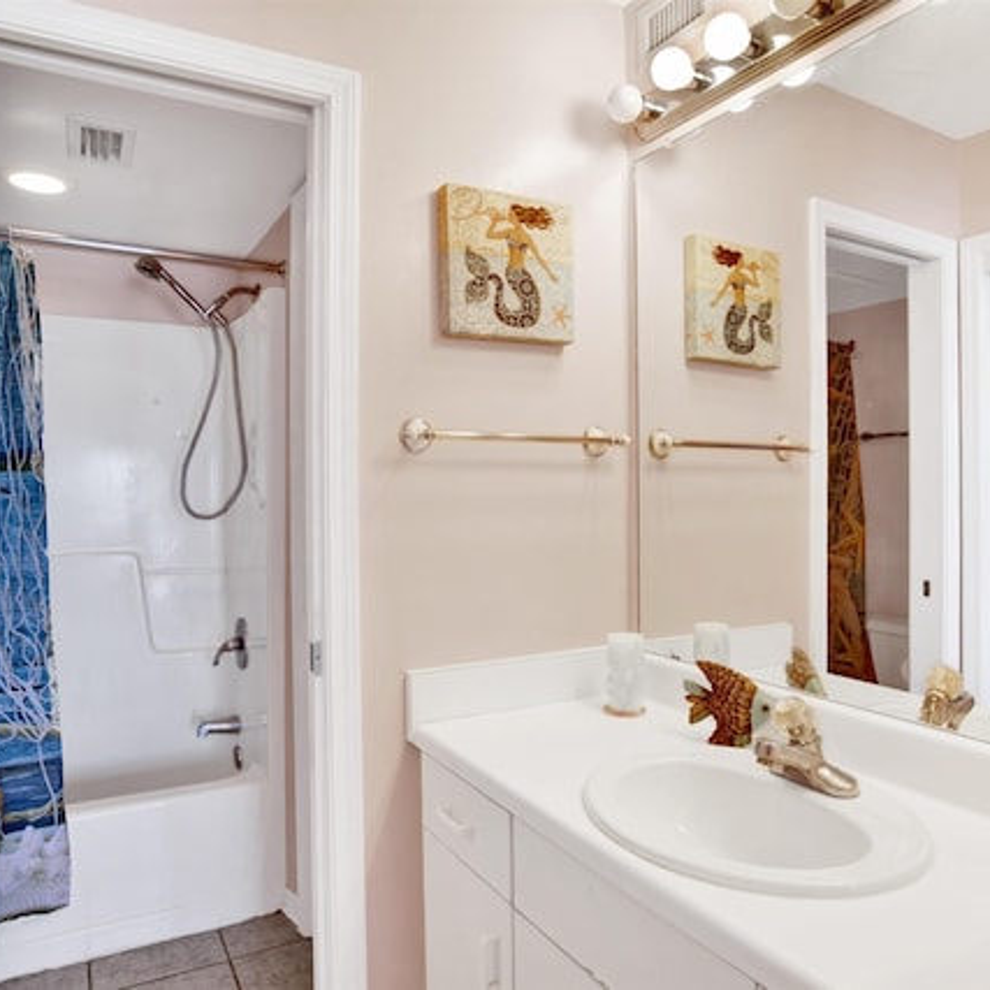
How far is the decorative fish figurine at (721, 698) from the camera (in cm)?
139.4
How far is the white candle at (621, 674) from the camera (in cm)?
160.5
